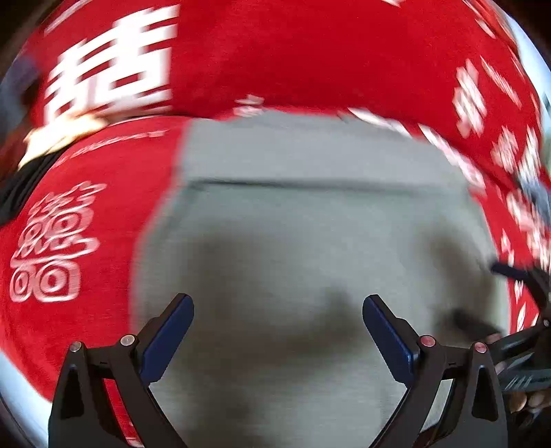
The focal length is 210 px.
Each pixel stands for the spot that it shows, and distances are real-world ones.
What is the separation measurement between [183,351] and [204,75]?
0.43 metres

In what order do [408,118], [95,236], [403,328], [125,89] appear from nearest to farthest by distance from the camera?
[403,328] → [95,236] → [125,89] → [408,118]

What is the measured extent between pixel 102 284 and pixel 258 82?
402 millimetres

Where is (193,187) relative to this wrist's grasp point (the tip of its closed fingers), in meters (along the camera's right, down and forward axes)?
(-0.078, -0.077, 0.054)

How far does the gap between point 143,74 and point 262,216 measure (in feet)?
1.31

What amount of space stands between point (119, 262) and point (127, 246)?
0.02 m

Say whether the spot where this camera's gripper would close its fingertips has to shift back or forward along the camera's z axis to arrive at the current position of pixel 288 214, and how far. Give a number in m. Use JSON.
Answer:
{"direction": "forward", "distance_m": 0.047}

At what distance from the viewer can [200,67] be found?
0.29 m

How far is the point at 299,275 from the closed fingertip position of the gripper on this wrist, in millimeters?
25

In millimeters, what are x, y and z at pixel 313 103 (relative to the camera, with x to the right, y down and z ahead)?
(76, -265, 374)

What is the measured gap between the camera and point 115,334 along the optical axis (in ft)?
0.35

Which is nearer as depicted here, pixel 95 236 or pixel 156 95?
pixel 95 236

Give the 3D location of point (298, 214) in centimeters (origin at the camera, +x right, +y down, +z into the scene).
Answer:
(1.8, -1.5, 17.8)

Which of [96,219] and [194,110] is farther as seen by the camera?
[194,110]

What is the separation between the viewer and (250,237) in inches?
6.35

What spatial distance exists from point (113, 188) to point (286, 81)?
13.70 inches

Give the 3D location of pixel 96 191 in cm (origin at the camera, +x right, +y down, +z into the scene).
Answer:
(-20.0, -4.6, 17.0)

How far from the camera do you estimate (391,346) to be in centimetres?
7.3

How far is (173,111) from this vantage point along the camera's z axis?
35.9 cm

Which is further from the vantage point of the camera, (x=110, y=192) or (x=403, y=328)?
(x=110, y=192)

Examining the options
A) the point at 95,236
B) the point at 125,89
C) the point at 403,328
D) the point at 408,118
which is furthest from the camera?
the point at 408,118

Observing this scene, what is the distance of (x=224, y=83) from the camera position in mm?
326

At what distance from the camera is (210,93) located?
1.117 ft

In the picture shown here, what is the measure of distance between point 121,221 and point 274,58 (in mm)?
363

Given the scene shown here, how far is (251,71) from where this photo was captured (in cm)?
31.0

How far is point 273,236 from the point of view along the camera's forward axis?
0.539 feet

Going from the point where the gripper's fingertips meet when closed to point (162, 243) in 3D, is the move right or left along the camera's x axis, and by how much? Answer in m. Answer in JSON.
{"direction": "left", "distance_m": 0.089}
